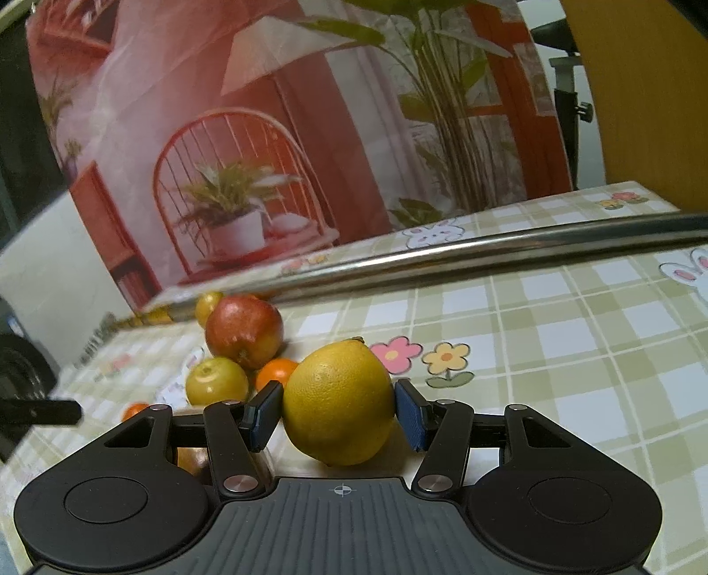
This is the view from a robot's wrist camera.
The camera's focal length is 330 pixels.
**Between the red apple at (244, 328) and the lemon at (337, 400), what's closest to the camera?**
The lemon is nearer.

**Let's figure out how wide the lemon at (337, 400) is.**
Something like 4.6 centimetres.

